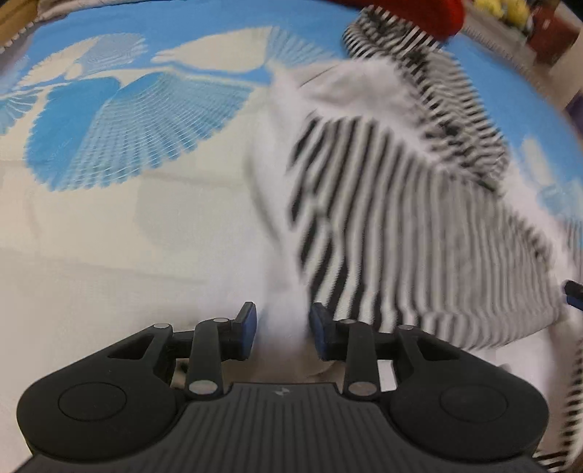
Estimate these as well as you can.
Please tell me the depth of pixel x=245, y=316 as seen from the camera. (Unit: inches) Roughly 4.5 in
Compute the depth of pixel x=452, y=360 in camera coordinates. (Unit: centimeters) Roughly 6.4 cm
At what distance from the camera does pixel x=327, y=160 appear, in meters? Roughly 0.220 m
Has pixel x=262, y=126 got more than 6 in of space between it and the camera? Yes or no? Yes
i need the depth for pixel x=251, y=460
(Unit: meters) Roughly 0.037 m
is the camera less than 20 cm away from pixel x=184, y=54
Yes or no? No
